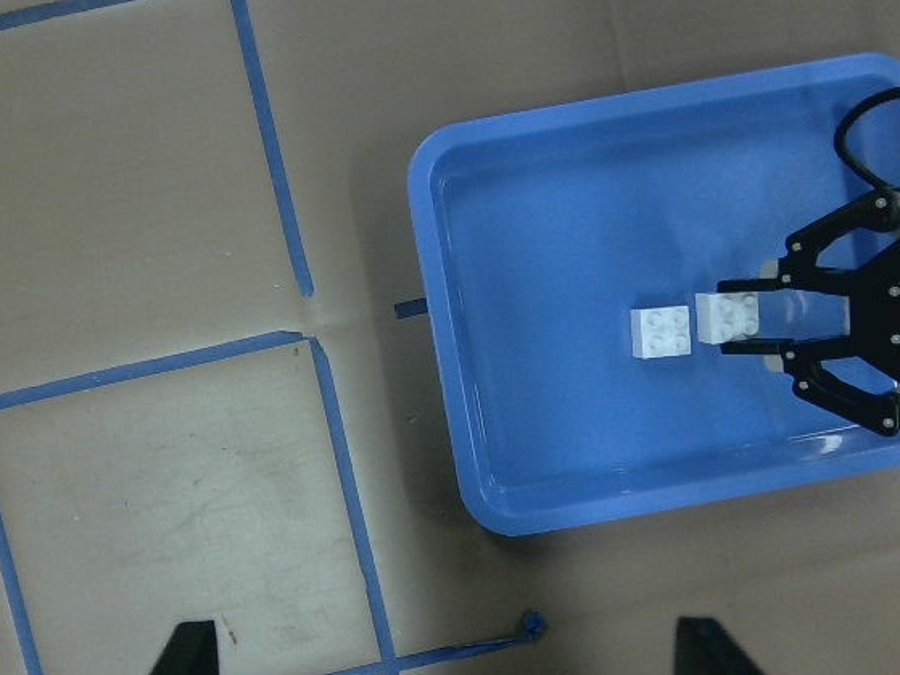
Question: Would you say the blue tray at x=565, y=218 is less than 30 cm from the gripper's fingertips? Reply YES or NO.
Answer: NO.

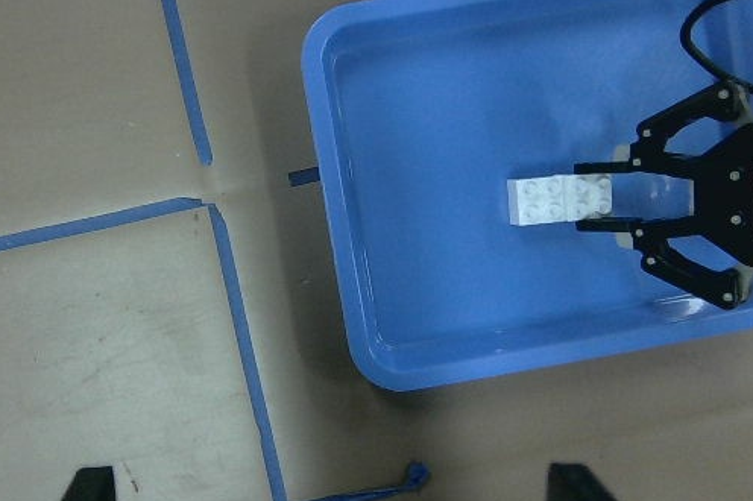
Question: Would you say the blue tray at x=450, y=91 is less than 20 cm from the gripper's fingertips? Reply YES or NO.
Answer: NO.

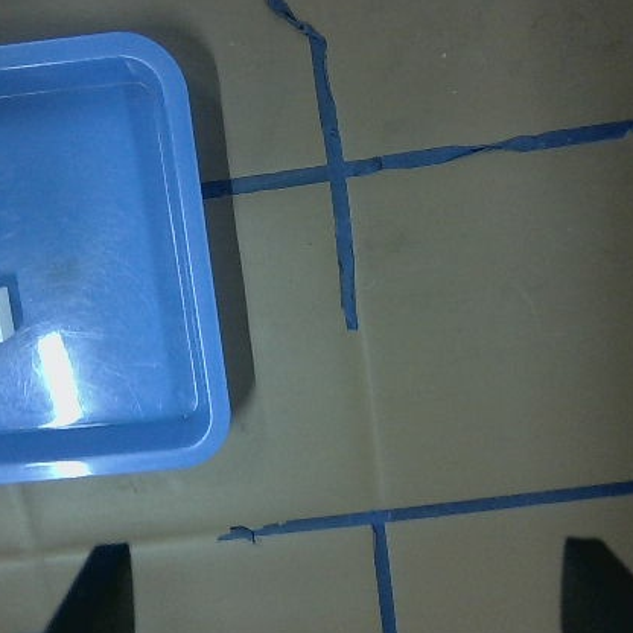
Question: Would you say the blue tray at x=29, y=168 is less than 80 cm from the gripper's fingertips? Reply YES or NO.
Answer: YES.

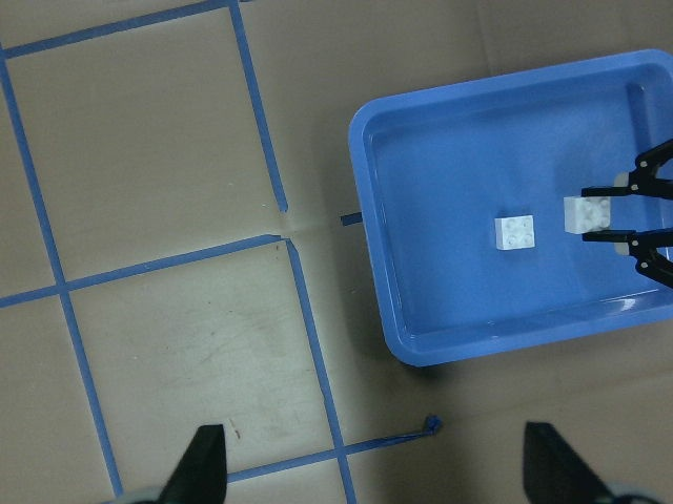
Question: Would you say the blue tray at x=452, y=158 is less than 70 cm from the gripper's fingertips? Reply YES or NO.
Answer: YES.

